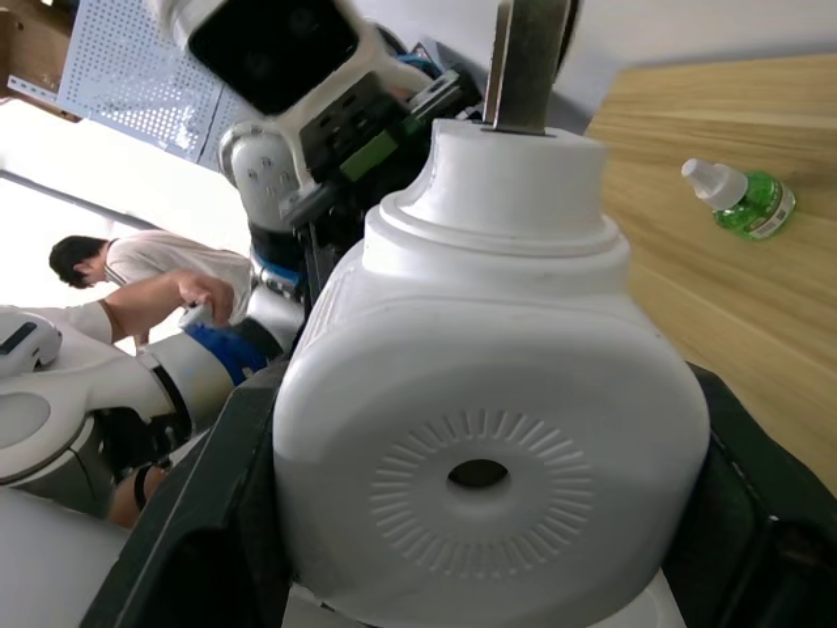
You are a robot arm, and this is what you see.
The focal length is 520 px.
Is the bottle near [753, 203] the wrong answer to 'which is more to the right in this image, the bottle near [753, 203] or the metal prong near [532, 35]?'
=> No
Is the sign of range_to(the metal prong near [532, 35]) minus range_to(the bottle near [753, 203]) positive or negative?
=> Negative
Which horizontal direction in the image must a gripper holding the bottle near [753, 203] go to deliver it to the metal prong near [532, 35], right or left?
=> Left
Suppose someone insists the bottle near [753, 203] is not farther from the camera than the metal prong near [532, 35]. Are they right or wrong?
=> Wrong
